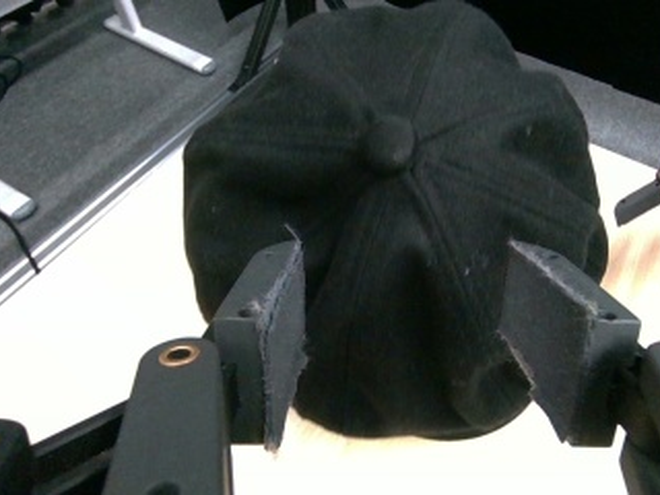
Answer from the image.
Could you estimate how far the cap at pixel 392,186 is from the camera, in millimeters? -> About 152 mm from the camera.
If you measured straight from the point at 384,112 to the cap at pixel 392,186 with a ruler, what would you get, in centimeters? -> I'd say 2.7 cm.
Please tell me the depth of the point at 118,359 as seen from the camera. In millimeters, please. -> Its depth is about 379 mm.
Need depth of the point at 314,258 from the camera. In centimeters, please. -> Its depth is about 17.6 cm.
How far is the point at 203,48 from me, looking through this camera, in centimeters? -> Depth: 162.7 cm.
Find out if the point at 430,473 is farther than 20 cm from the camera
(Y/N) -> Y
